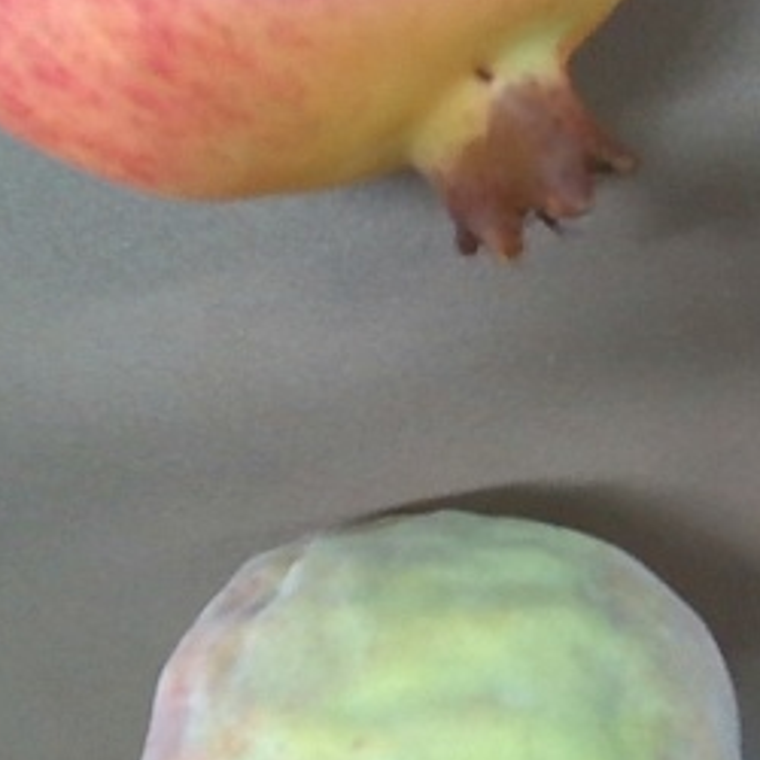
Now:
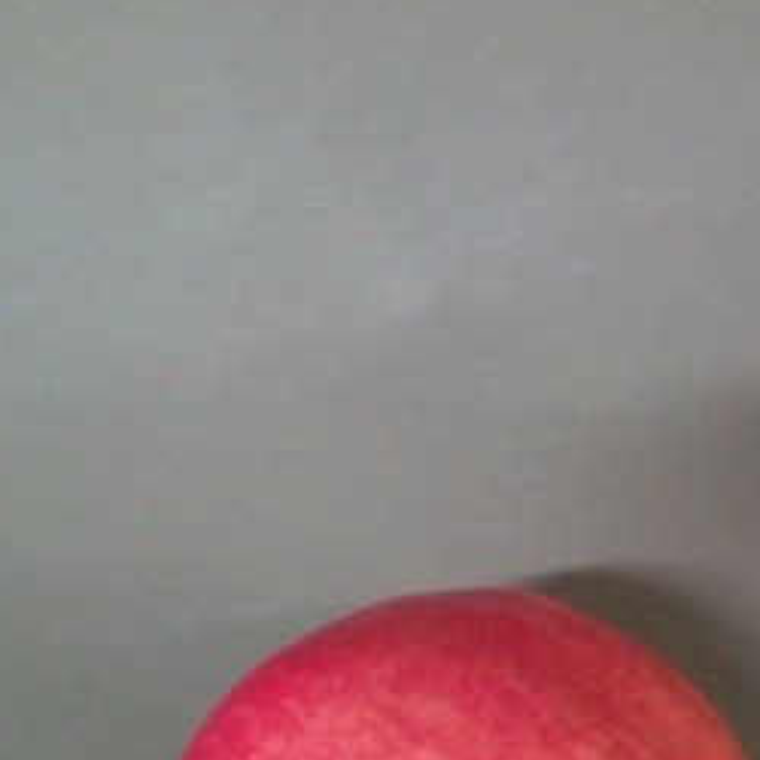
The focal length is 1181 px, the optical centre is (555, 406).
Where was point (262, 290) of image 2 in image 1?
out of view
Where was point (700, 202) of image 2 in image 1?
out of view
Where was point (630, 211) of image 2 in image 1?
out of view
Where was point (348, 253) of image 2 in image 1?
out of view
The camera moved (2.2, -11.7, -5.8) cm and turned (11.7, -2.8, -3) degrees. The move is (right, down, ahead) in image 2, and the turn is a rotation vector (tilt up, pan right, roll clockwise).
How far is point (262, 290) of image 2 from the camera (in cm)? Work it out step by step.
Same point in image 1: out of view, so can't triangulate
Depth by eye ≈ 20.8 cm
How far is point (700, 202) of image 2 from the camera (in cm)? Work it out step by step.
Same point in image 1: out of view, so can't triangulate
Depth by eye ≈ 19.2 cm
